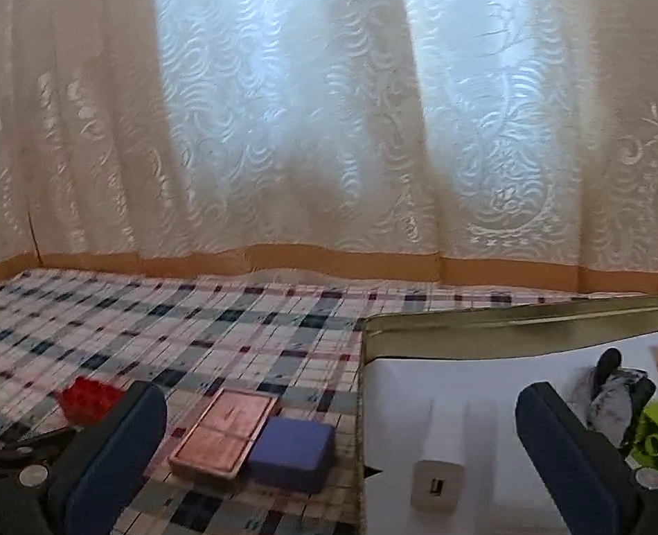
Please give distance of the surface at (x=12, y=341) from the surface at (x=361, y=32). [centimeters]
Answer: 47.1 centimeters
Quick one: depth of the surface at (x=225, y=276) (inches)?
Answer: Its depth is about 19.1 inches.
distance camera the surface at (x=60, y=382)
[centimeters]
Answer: Its depth is about 29.8 centimeters.
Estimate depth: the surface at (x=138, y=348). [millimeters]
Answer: Roughly 352 millimeters from the viewpoint.
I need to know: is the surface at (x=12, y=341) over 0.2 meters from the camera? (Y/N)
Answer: Y
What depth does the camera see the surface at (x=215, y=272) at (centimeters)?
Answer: That's 49.1 centimeters.
